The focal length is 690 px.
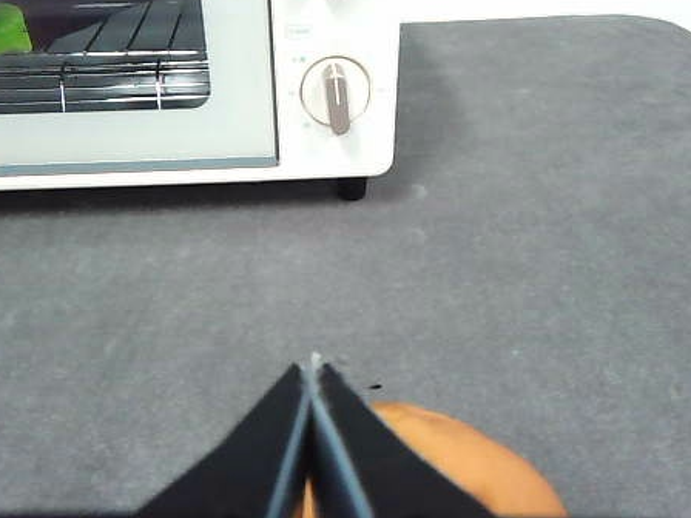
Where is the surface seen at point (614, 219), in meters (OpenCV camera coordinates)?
(0.157, -0.023, 0.414)

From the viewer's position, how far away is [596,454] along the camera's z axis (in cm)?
27.3

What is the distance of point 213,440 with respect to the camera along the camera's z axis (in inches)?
10.75

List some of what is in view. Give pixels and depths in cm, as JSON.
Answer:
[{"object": "eggplant", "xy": [2, 33], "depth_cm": 34.3}, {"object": "oven", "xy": [270, 108], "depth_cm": 37.2}]

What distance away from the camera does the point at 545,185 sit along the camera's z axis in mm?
448

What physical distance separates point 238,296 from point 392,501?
27.1cm

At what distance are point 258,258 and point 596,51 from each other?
44.6cm

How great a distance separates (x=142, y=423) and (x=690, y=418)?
220 mm

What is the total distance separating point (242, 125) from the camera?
0.377 meters

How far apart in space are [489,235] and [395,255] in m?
0.059

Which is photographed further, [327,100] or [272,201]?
[272,201]

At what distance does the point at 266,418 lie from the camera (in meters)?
0.104

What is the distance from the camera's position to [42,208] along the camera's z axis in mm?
411

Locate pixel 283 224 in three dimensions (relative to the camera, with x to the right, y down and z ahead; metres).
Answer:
(-0.037, -0.020, 0.405)

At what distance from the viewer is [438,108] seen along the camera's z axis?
0.549 metres

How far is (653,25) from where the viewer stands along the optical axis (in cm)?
73.6

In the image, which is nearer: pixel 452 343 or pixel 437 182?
pixel 452 343

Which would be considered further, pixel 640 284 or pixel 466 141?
pixel 466 141
